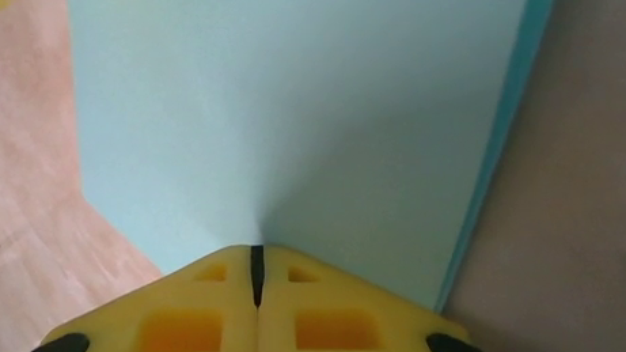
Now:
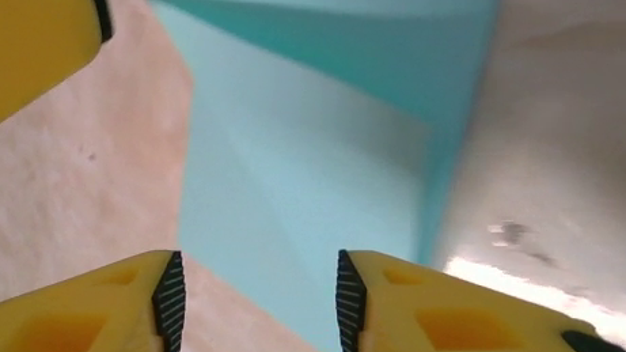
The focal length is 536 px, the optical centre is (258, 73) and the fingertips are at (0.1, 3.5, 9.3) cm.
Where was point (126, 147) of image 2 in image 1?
[12, 69]
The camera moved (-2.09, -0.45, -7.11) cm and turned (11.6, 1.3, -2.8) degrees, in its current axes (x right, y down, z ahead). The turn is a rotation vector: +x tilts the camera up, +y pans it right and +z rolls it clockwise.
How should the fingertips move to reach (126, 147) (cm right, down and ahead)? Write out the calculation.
Same point in image 1: (12, 69)
Lens distortion: small
Corrected for the turn = (12, 69) rotated by (-11.6, -1.3, 2.8) degrees = (-9, 167)
Disparity in x = -9 - 126 = -135 px
Pixels from centre = -9 - 258 = -267 px
Depth = (focal length * move right - pixels from centre * move ahead) / disparity = (536 * (-2.09) - (-267) * (-7.11)) / (-135) = (-1120.24 - 1898.37) / (-135) = -3018.61 / (-135) = 22.4 cm
Right of the camera = (x - centre x) * depth / focal length = (126 - 258) * 22.4 / 536 = -5.5 cm
Down from the camera = (y - centre y) * depth / focal length = (147 - 73) * 22.4 / 536 = 3.1 cm
From the fingertips = (right, down, depth) - fingertips = (-5.5, 3.1, 22.4) - (0.1, 3.5, 9.3) = (-5.6, -0.4, 13.1) cm
Between the fingers? no
